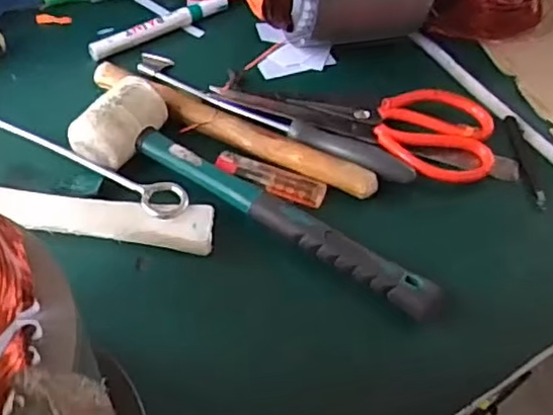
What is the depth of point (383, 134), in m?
0.510
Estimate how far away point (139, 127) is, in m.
0.432
